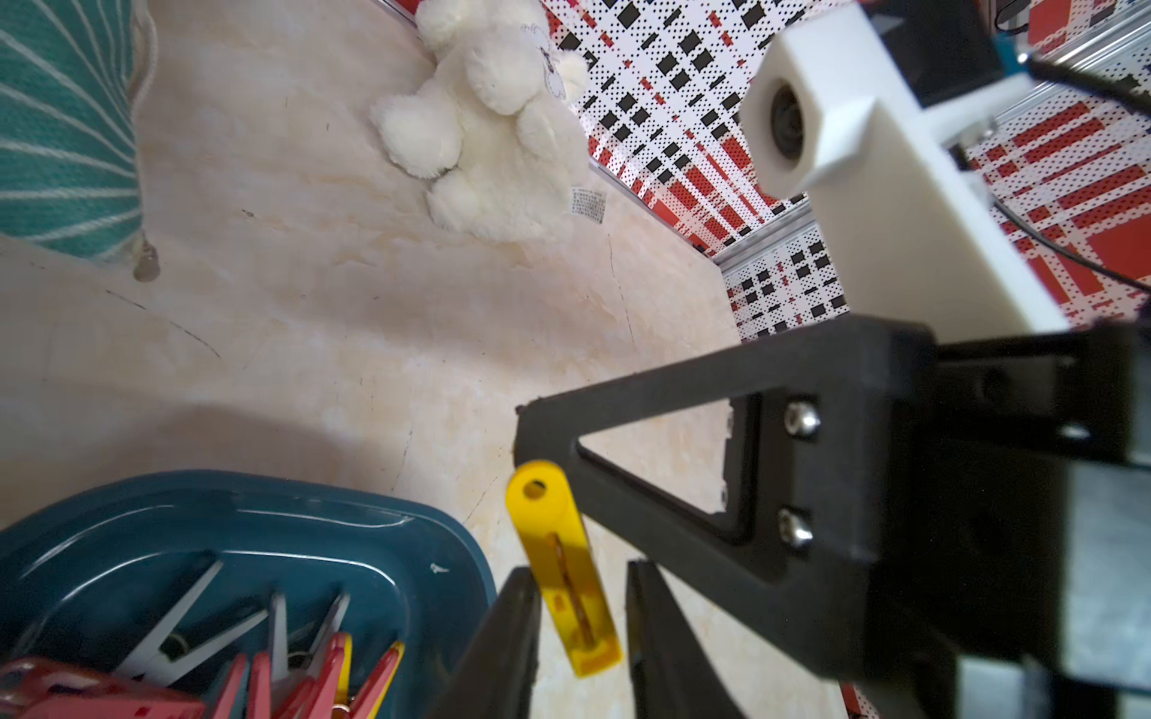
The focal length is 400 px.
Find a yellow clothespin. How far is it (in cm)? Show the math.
Pixel: (560, 559)
Edges: (536, 578), (591, 557)
Span in the image = sqrt((591 - 536)^2 + (578 - 557)^2) = 59 px
True span: about 1.2 cm
Distance from the camera = focal length * true span / span in the image = 400 * 1.2 / 59 = 8.1 cm
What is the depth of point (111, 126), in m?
0.116
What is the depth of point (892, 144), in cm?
8.5
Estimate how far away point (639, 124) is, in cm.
59.2
